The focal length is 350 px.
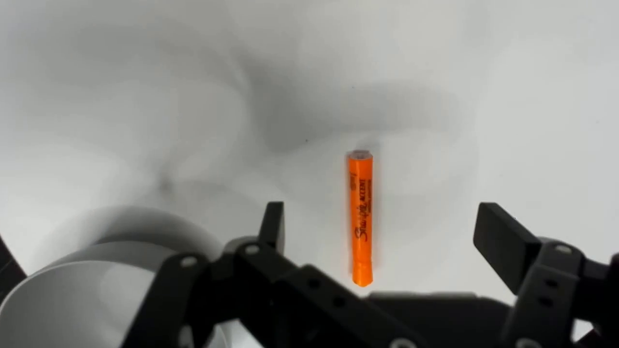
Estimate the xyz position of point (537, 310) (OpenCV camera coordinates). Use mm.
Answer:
(52, 31, 81)

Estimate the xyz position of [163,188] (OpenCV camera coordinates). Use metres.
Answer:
(-0.120, 0.011, 0.288)

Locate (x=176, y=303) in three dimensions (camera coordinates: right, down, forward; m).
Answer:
(-0.034, 0.033, 0.090)

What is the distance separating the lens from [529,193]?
0.987 feet

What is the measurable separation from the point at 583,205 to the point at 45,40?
0.44 metres

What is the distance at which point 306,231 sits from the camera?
1.011 feet

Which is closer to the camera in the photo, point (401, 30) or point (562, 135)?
point (401, 30)

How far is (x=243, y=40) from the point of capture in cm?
24.8

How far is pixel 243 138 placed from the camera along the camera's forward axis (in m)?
0.28

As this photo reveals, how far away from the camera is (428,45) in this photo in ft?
0.83

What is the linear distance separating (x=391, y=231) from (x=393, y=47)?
0.15 metres

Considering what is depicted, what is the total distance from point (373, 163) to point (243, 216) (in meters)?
0.12

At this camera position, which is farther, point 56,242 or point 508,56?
point 56,242

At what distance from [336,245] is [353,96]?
131mm

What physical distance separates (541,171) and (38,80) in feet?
1.29

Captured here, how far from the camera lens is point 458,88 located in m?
0.27

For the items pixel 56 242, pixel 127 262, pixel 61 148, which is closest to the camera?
pixel 127 262

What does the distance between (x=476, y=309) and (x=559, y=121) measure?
0.827 ft

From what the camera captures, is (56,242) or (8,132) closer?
(8,132)

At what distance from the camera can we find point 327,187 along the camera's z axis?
0.29 m

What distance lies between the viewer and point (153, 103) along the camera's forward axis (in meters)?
0.26

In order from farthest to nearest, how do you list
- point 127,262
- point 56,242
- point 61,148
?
1. point 56,242
2. point 61,148
3. point 127,262

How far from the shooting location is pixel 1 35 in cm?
24.2
